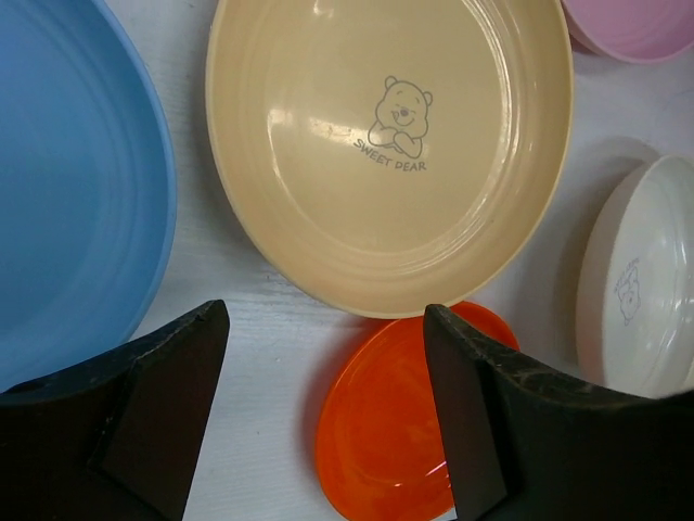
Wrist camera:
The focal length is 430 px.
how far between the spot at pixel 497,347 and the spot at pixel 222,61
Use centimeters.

14.2

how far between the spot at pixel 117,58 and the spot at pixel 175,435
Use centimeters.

13.2

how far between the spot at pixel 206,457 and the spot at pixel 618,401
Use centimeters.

21.0

